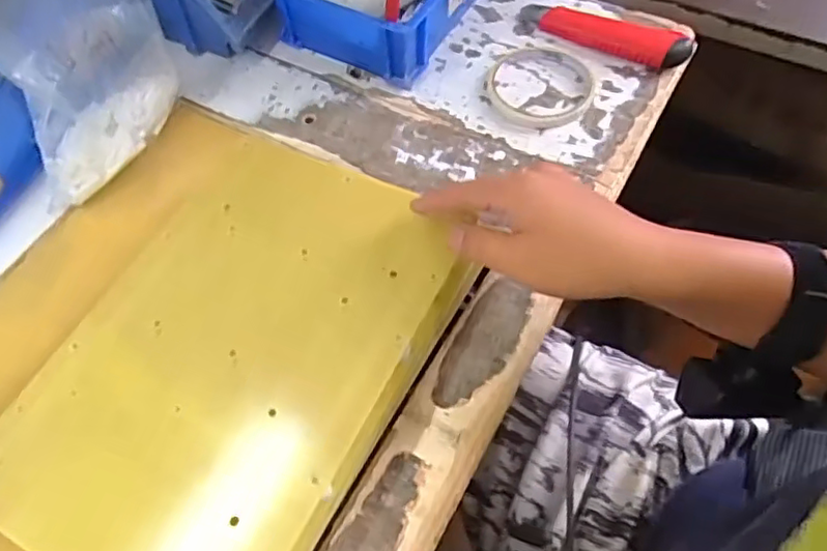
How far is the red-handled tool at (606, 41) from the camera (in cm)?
55.2
